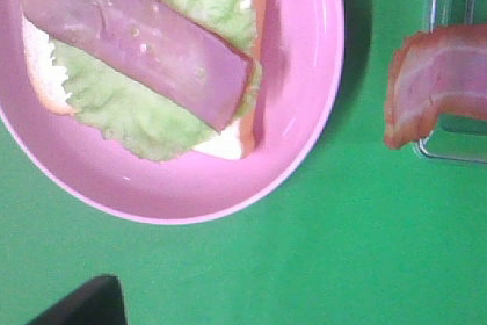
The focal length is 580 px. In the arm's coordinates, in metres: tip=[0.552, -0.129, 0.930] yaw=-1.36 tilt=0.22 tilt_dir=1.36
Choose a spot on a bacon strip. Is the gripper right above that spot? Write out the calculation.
Bacon strip: pixel (481, 72)
Spot straight below the gripper: (392, 118)
Offset right in the image ≈ 0.043 m
Offset up in the image ≈ 0.027 m
Image right, in the arm's axes = (cos(yaw), sin(yaw)) = (cos(-1.36), sin(-1.36)) = (0.209, -0.978)
Image up, in the arm's axes = (-sin(yaw), cos(yaw)) = (0.978, 0.209)
Move = offset right · image right + offset up · image up = 0.043 · (0.209, -0.978) + 0.027 · (0.978, 0.209) = (0.035, -0.036) m
New position = tip + move = (0.552, -0.129) + (0.035, -0.036) = (0.587, -0.165) m
Distance to move = √(0.035² + (-0.036)²) = 0.050 m
Lined up (within 0.02 m)? 0.050 ≥ 0.02, so no
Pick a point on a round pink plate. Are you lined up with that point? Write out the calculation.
Round pink plate: pixel (195, 188)
Spot straight below the gripper: (392, 118)
Offset right in the image ≈ -0.106 m
Offset up in the image ≈ -0.043 m
Image right, in the arm's axes = (cos(yaw), sin(yaw)) = (cos(-1.36), sin(-1.36)) = (0.209, -0.978)
Image up, in the arm's axes = (-sin(yaw), cos(yaw)) = (0.978, 0.209)
Move = offset right · image right + offset up · image up = -0.106 · (0.209, -0.978) + (-0.043) · (0.978, 0.209) = (-0.064, 0.095) m
New position = tip + move = (0.552, -0.129) + (-0.064, 0.095) = (0.488, -0.034) m
Distance to move = √((-0.064)² + 0.095²) = 0.115 m
Lined up (within 0.02 m)? 0.115 ≥ 0.02, so no
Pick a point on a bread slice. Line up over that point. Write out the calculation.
Bread slice: pixel (234, 142)
Spot straight below the gripper: (392, 118)
Offset right in the image ≈ -0.078 m
Offset up in the image ≈ -0.012 m
Image right, in the arm's axes = (cos(yaw), sin(yaw)) = (cos(-1.36), sin(-1.36)) = (0.209, -0.978)
Image up, in the arm's axes = (-sin(yaw), cos(yaw)) = (0.978, 0.209)
Move = offset right · image right + offset up · image up = -0.078 · (0.209, -0.978) + (-0.012) · (0.978, 0.209) = (-0.028, 0.074) m
New position = tip + move = (0.552, -0.129) + (-0.028, 0.074) = (0.524, -0.055) m
Distance to move = √((-0.028)² + 0.074²) = 0.079 m
Lined up to begin with (within 0.02 m)? 0.079 ≥ 0.02, so no
